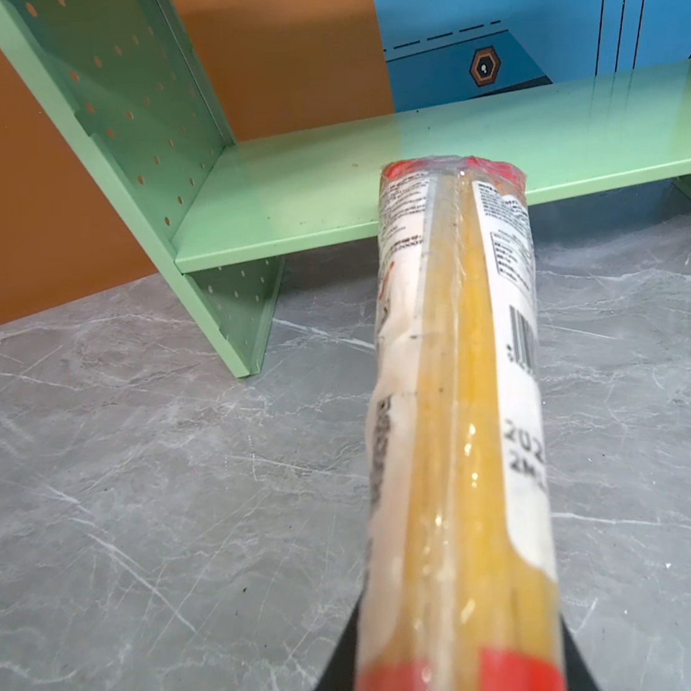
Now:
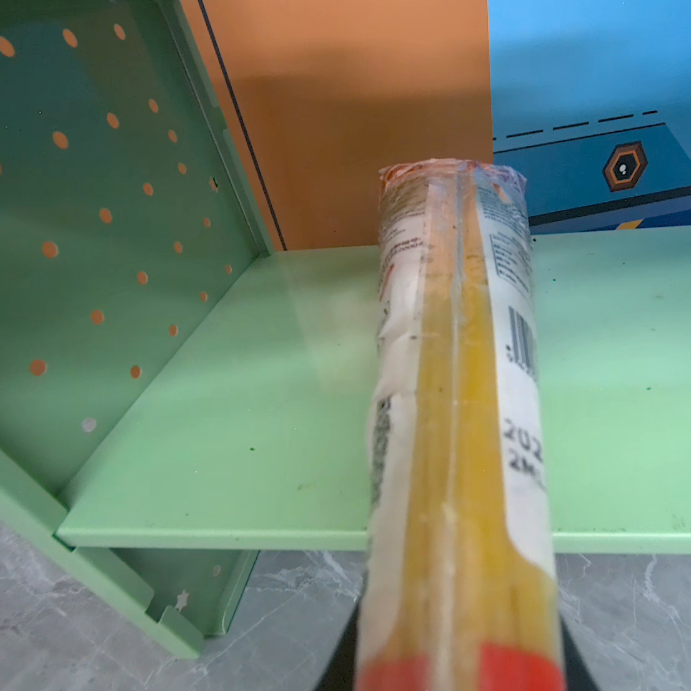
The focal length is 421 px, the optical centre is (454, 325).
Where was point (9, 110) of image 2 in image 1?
[97, 31]
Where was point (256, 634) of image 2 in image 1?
[279, 368]
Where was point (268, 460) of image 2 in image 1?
[279, 219]
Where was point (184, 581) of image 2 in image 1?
[232, 329]
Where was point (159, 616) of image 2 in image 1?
[225, 336]
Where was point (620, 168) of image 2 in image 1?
[481, 68]
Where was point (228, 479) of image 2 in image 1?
[260, 228]
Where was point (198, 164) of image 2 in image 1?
[180, 74]
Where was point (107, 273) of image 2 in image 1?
[155, 136]
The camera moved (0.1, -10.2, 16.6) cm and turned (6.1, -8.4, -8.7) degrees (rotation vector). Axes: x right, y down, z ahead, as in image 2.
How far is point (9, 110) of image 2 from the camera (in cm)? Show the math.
In image 1: (97, 31)
Lens distortion: small, but non-square pixels can throw off triangulation
Depth by eye: about 15.1 cm
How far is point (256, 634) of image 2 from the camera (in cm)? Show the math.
In image 1: (279, 368)
Lens distortion: small, but non-square pixels can throw off triangulation
Depth by eye: about 23.3 cm
